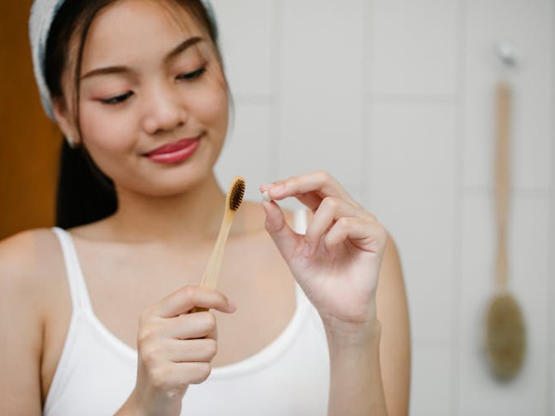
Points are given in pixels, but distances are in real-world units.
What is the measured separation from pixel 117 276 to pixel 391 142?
28.8 inches

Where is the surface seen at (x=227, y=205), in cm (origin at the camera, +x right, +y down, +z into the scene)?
(-5, 0, 66)

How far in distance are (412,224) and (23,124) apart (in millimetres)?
828

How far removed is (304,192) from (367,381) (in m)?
0.22

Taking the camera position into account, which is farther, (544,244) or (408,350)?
(544,244)

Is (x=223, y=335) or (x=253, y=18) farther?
(x=253, y=18)

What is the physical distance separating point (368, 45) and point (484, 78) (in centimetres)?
25

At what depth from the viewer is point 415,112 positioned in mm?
1471

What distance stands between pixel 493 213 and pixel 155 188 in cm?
84

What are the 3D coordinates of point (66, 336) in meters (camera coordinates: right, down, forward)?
(-0.27, 0.16, 0.89)

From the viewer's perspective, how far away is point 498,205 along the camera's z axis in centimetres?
144

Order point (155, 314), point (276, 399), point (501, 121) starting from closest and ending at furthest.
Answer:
point (155, 314)
point (276, 399)
point (501, 121)

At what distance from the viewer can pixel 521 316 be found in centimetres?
144

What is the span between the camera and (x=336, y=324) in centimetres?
72

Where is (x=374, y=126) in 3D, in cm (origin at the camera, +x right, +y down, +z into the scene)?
(20, -17, 148)

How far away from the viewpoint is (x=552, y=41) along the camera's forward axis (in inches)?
57.2

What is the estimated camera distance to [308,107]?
1.48m

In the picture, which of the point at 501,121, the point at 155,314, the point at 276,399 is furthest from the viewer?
the point at 501,121

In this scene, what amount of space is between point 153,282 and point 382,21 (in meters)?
0.81

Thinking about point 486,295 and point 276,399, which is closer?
point 276,399

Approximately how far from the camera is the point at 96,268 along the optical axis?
0.95 m

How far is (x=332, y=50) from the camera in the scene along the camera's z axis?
4.83 ft

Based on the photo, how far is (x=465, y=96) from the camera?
4.79 ft
